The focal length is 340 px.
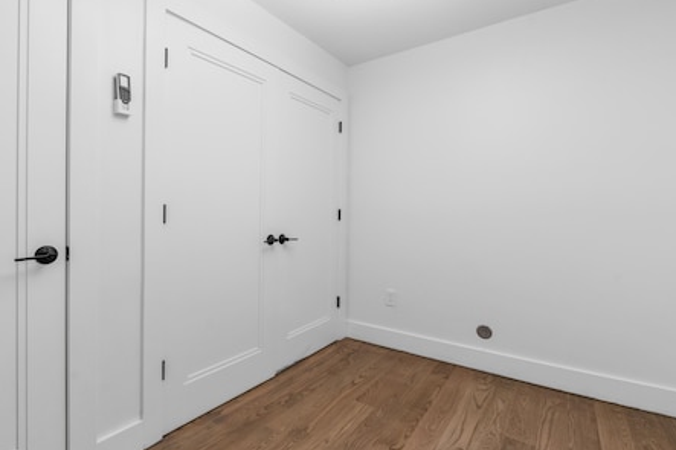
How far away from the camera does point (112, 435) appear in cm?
150

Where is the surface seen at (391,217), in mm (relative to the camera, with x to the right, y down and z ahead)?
(453, -74, 2909)

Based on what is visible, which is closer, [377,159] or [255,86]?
[255,86]

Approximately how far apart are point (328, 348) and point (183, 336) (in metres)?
1.40

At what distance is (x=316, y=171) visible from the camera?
276 centimetres

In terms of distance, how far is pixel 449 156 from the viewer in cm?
264

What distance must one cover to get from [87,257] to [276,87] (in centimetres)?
157

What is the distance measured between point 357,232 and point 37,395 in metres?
2.33

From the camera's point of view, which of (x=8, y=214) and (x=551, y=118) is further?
(x=551, y=118)

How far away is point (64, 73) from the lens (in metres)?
1.30

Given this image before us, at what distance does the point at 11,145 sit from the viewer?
119 cm

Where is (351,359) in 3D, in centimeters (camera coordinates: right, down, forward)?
(10, 105, 268)

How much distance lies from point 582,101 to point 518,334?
1.60 m

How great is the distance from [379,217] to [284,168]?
0.98 metres

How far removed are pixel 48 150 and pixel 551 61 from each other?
2.85 meters

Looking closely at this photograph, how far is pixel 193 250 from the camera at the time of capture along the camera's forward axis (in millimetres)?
1843

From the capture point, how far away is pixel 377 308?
2995 mm

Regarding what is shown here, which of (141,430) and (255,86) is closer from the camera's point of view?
(141,430)

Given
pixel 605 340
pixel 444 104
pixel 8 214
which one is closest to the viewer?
pixel 8 214

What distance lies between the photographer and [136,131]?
1539 mm

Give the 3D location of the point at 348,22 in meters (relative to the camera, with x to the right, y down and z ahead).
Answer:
(0.07, -1.45, 2.36)

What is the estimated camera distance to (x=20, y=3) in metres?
1.19

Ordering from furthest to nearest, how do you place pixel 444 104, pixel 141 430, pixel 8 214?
pixel 444 104 > pixel 141 430 > pixel 8 214
